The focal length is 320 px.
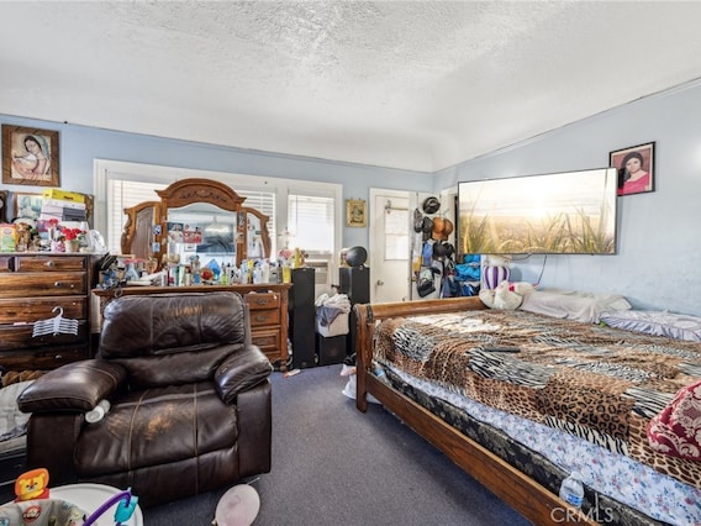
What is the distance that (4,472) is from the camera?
1780 mm

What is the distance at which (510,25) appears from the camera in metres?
2.16

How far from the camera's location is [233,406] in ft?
5.50

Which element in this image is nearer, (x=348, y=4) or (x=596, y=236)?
(x=348, y=4)

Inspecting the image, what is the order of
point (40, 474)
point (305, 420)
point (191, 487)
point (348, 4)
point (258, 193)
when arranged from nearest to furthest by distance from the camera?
point (40, 474) < point (191, 487) < point (348, 4) < point (305, 420) < point (258, 193)

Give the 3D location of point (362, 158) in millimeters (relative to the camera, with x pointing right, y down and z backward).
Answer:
(162, -1482, -4499)

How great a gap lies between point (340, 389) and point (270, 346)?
2.96 ft

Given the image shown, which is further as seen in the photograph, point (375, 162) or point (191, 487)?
point (375, 162)

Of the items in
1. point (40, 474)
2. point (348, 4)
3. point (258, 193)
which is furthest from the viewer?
point (258, 193)

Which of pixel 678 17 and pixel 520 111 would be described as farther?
pixel 520 111

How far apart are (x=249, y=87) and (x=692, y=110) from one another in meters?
3.57

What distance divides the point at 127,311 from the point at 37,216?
199 cm

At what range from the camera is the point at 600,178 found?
284 cm

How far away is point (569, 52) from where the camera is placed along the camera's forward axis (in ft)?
7.96

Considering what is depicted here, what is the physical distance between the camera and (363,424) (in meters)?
2.38

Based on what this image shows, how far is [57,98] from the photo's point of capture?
3.01 metres

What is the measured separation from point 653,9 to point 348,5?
1.88 m

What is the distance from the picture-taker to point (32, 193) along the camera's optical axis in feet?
9.98

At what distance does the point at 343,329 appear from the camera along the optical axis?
3.72 m

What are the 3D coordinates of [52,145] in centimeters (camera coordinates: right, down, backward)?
(-298, -117, -312)

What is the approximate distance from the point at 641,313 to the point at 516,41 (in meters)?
2.24

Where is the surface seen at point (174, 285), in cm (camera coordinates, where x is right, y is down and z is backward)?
(-177, 23, -316)

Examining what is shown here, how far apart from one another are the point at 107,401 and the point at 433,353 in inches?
69.6
